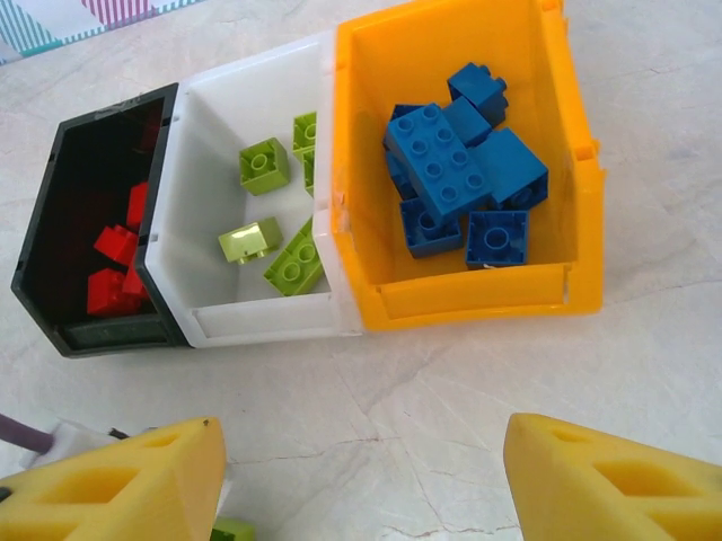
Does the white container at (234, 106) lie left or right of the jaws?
left

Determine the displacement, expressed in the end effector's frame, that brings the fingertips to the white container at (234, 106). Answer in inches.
3.6 inches to the left, 1.5 inches up, 10.7 inches forward

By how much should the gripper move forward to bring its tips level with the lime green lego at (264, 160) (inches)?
~10.8 inches

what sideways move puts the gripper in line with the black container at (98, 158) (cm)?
21.7 centimeters to the left

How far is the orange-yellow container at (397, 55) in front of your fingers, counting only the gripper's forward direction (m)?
~0.243 meters

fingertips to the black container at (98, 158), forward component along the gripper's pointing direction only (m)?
~0.301 meters

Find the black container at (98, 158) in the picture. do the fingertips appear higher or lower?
lower

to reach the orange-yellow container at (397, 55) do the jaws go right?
yes

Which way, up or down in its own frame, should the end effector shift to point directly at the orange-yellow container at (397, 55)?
up

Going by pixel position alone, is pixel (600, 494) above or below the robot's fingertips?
below

